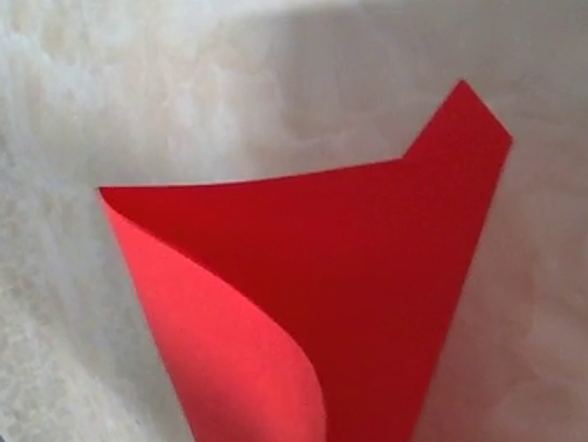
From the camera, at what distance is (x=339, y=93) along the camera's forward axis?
0.144 meters

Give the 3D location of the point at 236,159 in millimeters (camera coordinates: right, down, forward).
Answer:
(-15, -16, 182)

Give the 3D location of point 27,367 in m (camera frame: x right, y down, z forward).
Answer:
(-0.177, 0.097, 0.450)

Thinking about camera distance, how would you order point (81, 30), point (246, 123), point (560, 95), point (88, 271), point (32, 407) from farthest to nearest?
point (32, 407), point (88, 271), point (81, 30), point (246, 123), point (560, 95)

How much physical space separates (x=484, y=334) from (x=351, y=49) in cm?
6.1

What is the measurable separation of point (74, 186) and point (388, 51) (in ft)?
0.632

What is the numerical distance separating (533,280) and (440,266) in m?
0.016

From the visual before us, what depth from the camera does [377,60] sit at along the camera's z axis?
13.3 centimetres

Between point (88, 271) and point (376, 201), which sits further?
point (88, 271)

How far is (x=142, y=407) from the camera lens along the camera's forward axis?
28.6 cm

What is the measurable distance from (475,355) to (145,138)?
0.445 ft

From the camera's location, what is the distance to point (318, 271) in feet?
0.382

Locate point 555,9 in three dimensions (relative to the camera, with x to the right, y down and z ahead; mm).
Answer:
(38, -30, 101)

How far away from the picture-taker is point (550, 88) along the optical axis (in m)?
0.104

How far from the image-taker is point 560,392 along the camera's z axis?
11.4 centimetres

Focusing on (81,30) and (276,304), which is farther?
(81,30)

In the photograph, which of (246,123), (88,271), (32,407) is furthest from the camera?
(32,407)

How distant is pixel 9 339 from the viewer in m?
0.474

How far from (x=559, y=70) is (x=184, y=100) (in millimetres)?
118

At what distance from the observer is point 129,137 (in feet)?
0.764

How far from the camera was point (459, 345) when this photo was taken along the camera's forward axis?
0.131 meters

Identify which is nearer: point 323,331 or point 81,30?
point 323,331

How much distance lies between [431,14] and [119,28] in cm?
12.9
